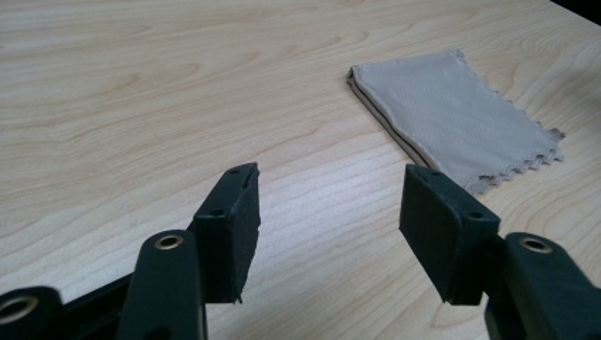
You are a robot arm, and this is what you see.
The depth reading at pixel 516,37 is 34.6 cm.
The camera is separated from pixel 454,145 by 21.6 cm.
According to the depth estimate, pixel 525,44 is 33.7 cm from the camera.
